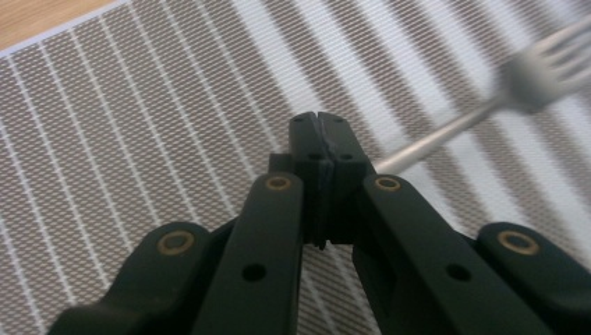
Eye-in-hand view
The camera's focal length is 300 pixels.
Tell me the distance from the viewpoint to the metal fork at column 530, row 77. 11.4 cm
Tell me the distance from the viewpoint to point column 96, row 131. 11.0 cm
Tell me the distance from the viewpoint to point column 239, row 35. 11.7 cm
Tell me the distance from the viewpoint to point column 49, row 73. 11.3 cm
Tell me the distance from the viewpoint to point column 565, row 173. 11.2 cm
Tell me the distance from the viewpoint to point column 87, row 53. 11.5 cm
